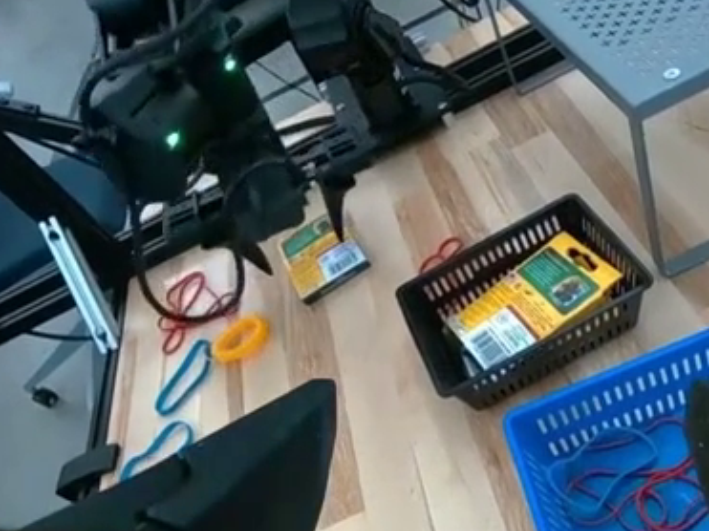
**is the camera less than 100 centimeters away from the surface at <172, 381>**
yes

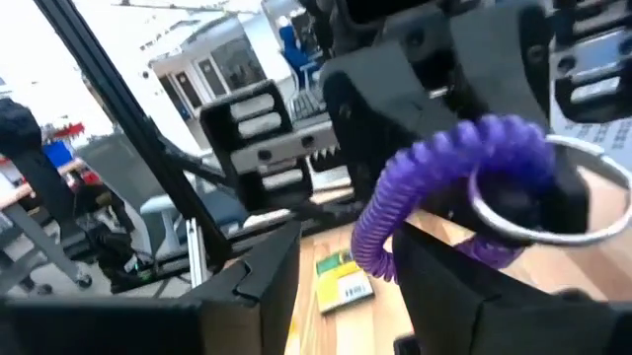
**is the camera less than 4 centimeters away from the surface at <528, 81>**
no

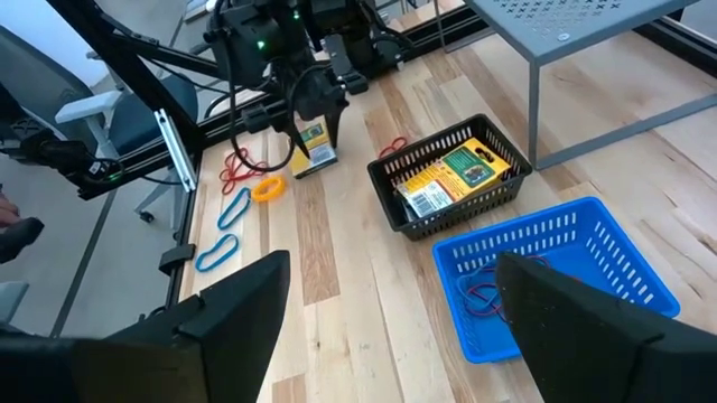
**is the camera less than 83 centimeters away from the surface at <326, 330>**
yes

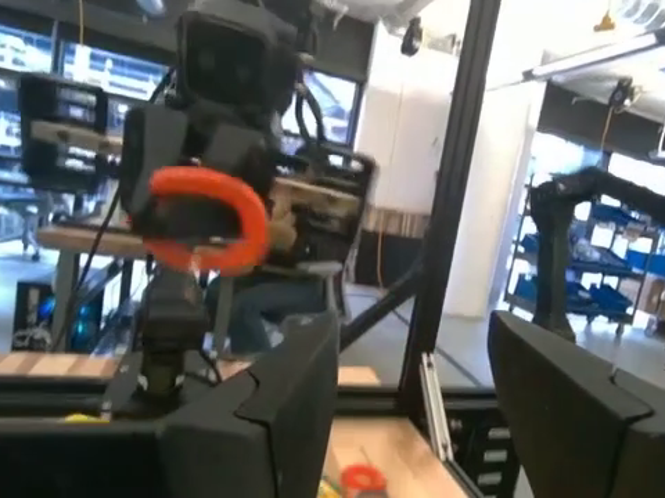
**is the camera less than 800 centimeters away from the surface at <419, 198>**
yes

